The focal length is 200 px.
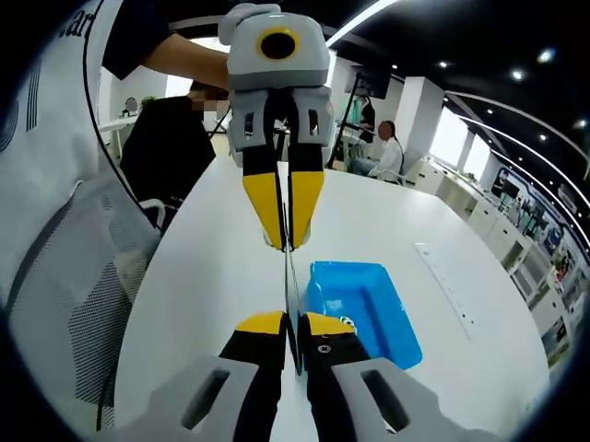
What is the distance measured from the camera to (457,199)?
245.9 cm

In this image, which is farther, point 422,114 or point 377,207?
point 422,114

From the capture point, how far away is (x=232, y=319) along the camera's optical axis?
0.718 ft

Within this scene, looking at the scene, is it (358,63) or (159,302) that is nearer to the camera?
(159,302)

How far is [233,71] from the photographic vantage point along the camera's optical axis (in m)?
0.106

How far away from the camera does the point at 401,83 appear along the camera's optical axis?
3.193 metres

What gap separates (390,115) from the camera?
3.671 metres

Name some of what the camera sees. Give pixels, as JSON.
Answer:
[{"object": "tweezers", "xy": [288, 271]}]

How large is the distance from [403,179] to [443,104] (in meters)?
3.830

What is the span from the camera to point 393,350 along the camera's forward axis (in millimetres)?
207

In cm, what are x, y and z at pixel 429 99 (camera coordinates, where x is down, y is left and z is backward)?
(-259.9, -273.4, -270.1)

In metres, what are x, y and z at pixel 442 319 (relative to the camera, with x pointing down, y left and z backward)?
(0.183, -0.281, -0.263)

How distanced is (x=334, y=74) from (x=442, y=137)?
3.179 m

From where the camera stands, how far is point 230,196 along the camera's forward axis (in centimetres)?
45.5

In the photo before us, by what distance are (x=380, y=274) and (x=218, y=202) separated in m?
0.368

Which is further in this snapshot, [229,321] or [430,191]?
[430,191]

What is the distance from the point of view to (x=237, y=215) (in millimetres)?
398

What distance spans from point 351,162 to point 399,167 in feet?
1.896
